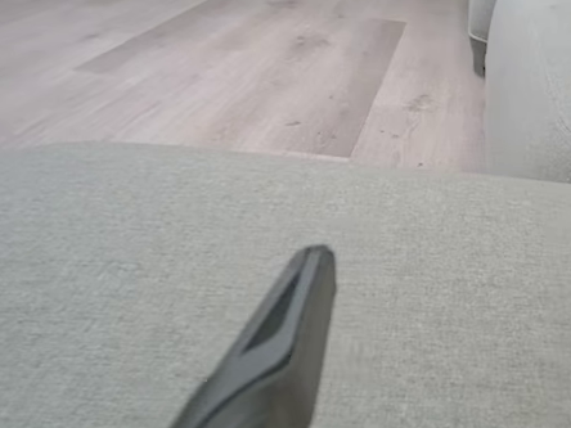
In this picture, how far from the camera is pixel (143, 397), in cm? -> About 22.6 cm from the camera.
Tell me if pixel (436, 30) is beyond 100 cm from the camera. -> Yes
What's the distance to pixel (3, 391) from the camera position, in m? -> Somewhere near 0.237 m.
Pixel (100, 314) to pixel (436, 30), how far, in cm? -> Best guess: 211.0 cm.
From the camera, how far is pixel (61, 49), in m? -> That's 1.796 m.
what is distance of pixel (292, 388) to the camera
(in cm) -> It's 8.4 cm away.
